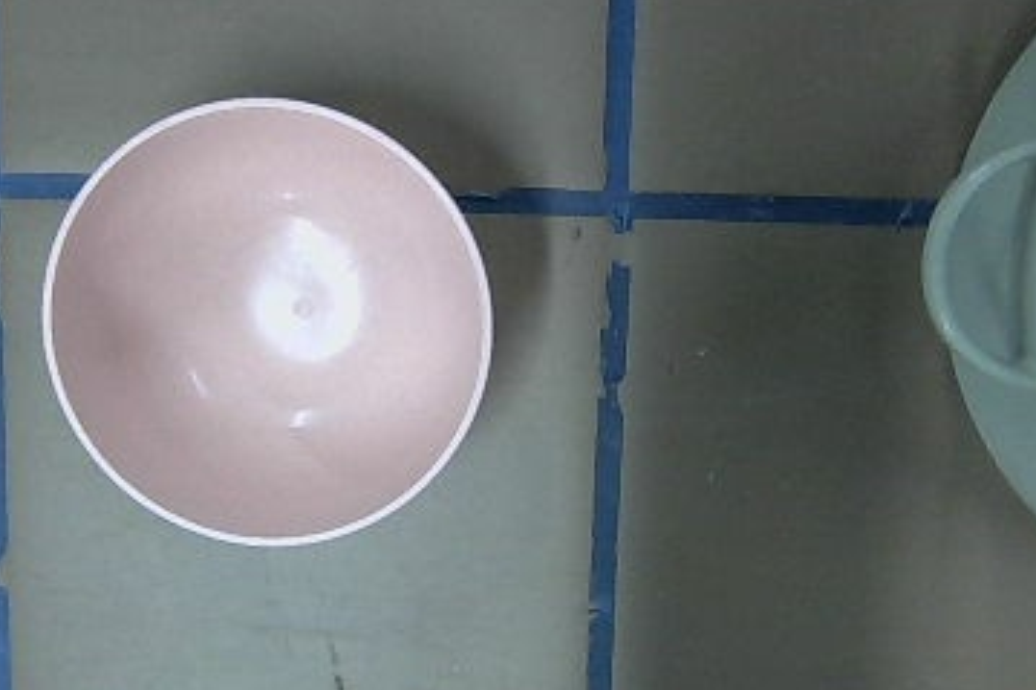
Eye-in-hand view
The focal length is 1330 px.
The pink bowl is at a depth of fifty-one centimetres.
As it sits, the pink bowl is eight centimetres tall.
